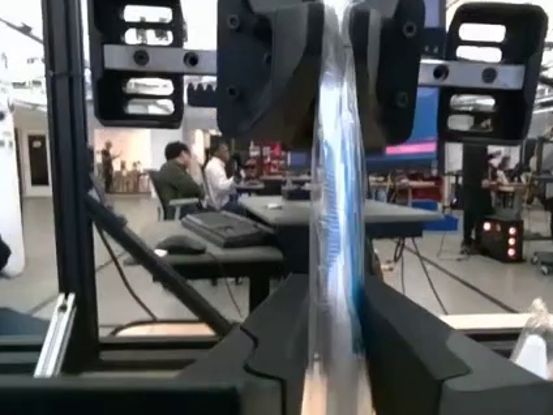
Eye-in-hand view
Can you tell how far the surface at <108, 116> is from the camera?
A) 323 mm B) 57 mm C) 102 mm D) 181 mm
D
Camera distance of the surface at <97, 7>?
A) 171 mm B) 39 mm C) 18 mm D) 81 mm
A
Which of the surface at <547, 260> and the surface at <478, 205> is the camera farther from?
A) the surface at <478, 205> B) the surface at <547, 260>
A
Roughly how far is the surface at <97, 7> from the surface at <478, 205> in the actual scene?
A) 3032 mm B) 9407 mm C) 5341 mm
C
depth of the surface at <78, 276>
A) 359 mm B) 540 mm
B
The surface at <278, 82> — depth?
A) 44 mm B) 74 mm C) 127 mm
C
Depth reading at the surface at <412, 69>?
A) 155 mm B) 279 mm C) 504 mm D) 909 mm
A
